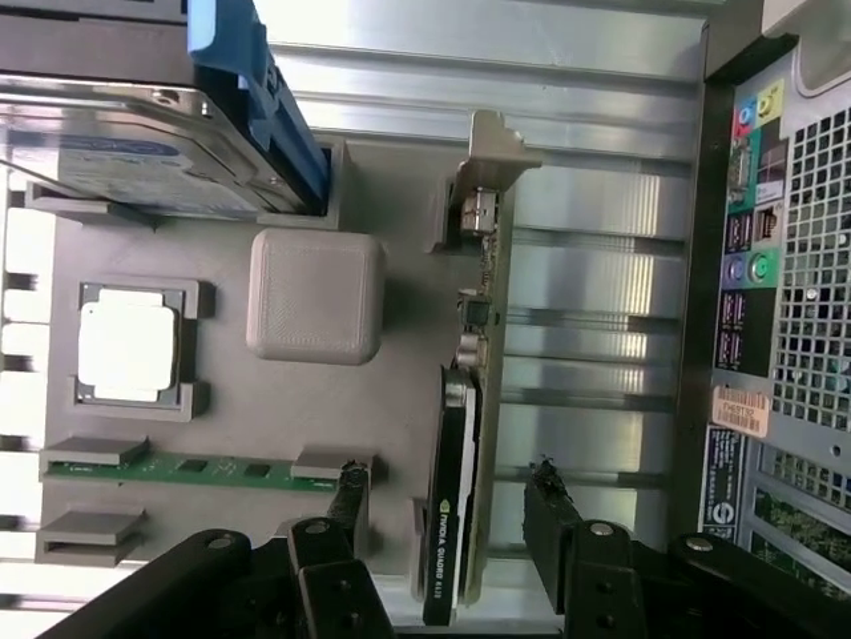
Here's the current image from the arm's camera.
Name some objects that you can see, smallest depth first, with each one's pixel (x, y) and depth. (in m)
hard drive: [198, 117], 0.114 m
green RAM stick: [161, 467], 0.234 m
gray plastic board: [388, 405], 0.256 m

